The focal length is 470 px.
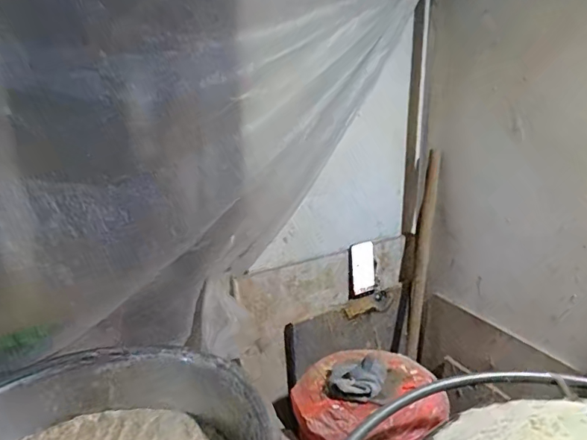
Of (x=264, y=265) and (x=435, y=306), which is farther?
(x=435, y=306)

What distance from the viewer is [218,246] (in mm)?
1085

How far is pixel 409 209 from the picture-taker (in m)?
1.407

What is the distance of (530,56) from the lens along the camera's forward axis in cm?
106.5

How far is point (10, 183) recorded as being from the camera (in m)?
0.830

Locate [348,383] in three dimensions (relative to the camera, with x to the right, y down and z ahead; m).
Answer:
(0.116, 0.344, 0.975)

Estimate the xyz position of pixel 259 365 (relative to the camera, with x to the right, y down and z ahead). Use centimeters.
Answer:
(-8.6, 38.0, 122.3)

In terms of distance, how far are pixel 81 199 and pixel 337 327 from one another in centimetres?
75.6

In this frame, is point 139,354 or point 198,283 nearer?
point 139,354

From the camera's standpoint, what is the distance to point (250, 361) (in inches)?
47.54

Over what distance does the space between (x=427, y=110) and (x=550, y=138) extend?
1.152 feet

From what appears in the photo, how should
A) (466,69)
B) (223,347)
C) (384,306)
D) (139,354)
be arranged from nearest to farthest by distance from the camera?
(139,354) → (223,347) → (466,69) → (384,306)

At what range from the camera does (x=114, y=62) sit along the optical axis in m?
0.840

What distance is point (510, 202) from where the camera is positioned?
1.187 metres

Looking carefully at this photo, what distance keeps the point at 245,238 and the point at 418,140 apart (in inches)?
23.42

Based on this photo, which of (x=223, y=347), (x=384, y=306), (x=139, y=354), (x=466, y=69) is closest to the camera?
(x=139, y=354)

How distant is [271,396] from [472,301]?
60.7 cm

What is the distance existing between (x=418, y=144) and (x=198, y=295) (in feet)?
2.479

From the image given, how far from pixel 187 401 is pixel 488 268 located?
822mm

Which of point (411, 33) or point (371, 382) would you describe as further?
point (411, 33)

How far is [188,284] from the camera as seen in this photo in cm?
107.0

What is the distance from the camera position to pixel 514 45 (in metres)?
1.098

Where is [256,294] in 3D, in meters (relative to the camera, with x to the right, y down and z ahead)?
(-0.091, 0.187, 1.181)
